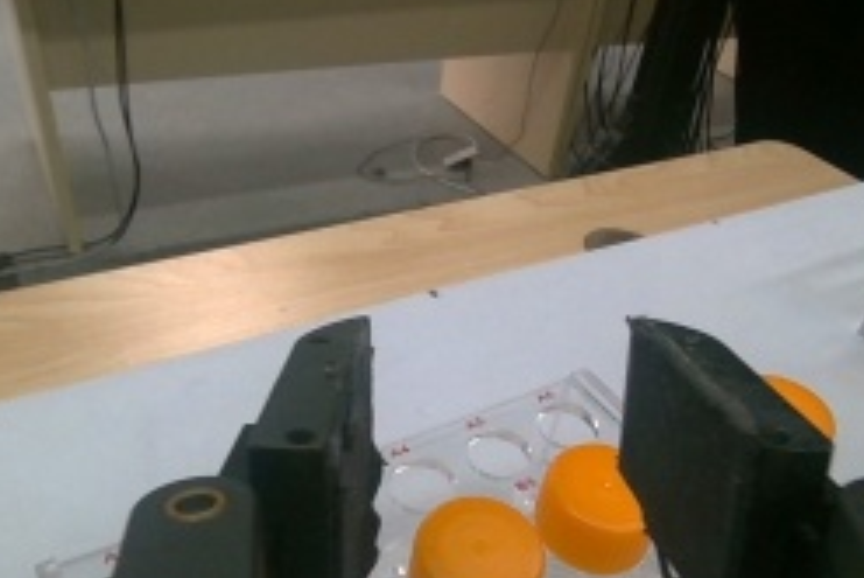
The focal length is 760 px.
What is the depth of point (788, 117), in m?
1.33
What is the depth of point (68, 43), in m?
1.26
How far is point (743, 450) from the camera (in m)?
0.07
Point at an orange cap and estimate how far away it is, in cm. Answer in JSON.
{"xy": [589, 520], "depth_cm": 12.5}
